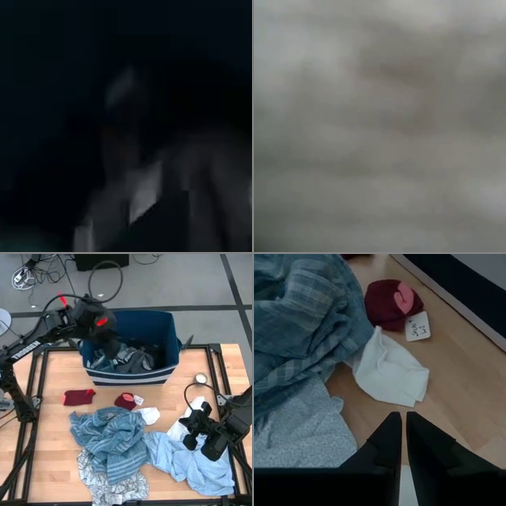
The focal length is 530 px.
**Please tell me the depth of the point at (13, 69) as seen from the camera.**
36.5 centimetres

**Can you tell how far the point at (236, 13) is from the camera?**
36.9 centimetres

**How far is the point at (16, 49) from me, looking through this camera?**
36.2 centimetres

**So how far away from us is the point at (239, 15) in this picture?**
36.9 centimetres

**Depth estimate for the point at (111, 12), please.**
42.3 centimetres

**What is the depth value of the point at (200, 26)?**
39.4 centimetres

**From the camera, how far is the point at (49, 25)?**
37.7 centimetres

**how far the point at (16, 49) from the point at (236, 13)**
15.3 centimetres

